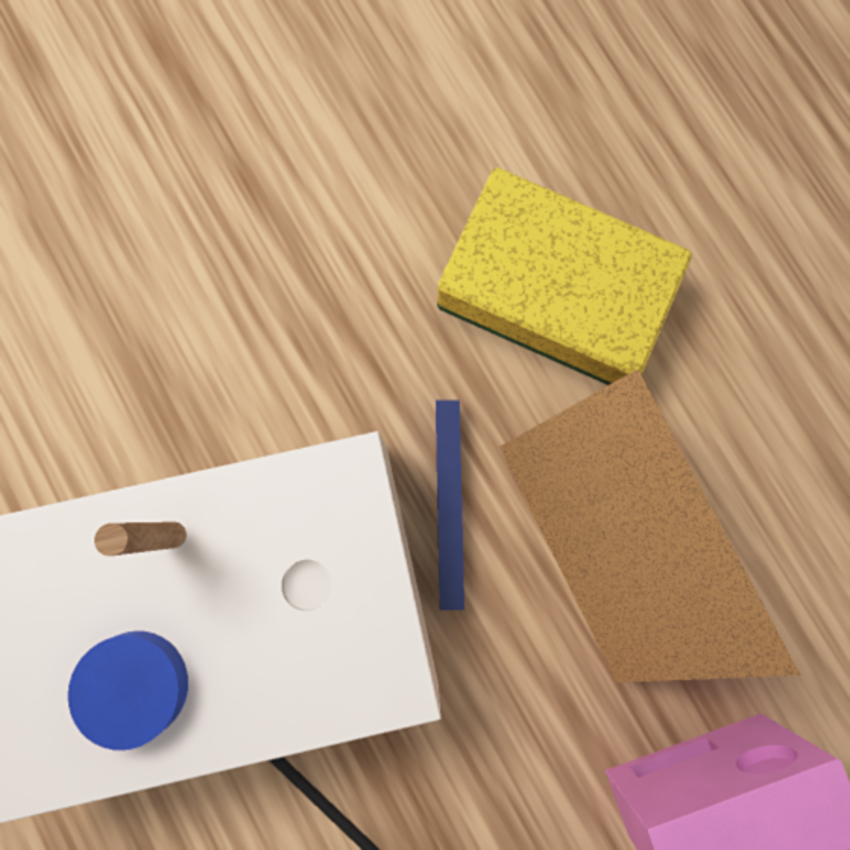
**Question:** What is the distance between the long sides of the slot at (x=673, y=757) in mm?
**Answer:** 14 millimeters

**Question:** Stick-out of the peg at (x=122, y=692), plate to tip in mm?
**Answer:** 11 millimeters

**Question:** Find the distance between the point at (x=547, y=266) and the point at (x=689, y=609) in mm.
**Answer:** 158 millimeters

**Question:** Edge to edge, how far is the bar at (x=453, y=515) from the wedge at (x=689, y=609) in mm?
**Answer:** 19 millimeters

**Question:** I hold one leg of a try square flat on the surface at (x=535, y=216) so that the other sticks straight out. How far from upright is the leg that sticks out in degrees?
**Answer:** 0°

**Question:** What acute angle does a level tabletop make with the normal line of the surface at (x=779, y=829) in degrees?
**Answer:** 90°

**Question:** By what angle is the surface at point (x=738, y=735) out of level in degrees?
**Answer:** 90°

